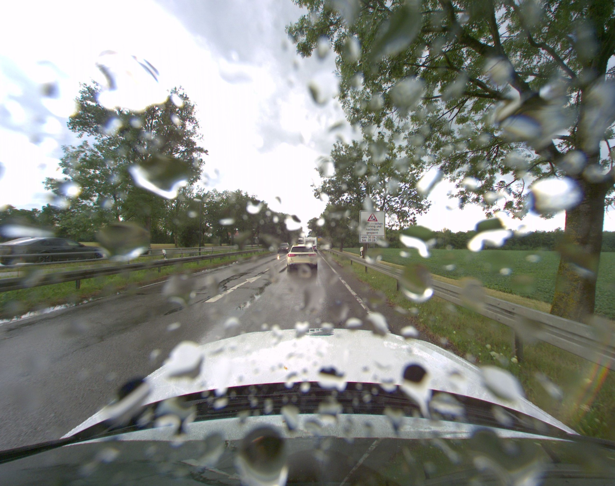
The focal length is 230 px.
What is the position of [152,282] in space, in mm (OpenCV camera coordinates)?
(-6635, 1694, 9570)

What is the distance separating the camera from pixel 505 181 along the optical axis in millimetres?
10037

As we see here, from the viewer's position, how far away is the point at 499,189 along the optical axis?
9.85 meters

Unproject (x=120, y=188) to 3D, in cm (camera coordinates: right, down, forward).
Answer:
(-2143, -585, 2579)

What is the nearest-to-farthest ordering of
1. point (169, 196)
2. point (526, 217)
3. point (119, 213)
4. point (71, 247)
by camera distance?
point (526, 217), point (71, 247), point (119, 213), point (169, 196)

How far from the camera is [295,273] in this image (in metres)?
11.5

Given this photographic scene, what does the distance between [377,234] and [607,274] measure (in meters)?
22.0

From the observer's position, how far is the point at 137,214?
33154 millimetres

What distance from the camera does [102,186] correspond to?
2471 centimetres

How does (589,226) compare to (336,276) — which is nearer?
(589,226)

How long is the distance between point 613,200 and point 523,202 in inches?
91.3

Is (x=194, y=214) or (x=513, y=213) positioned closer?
(x=513, y=213)

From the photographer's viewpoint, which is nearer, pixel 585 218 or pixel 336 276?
pixel 585 218

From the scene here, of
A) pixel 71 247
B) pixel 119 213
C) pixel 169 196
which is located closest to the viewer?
pixel 71 247

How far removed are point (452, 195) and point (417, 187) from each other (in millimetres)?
11013

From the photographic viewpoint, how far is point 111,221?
1017 inches

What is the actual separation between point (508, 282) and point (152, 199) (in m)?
36.4

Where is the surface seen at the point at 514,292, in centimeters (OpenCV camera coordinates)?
(1150, 288, 1308)

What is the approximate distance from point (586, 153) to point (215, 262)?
18645 millimetres

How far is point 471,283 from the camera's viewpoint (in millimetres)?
16003

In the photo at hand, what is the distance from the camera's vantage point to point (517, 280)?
15.7 meters

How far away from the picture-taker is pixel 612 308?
961cm

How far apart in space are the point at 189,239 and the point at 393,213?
1712 inches
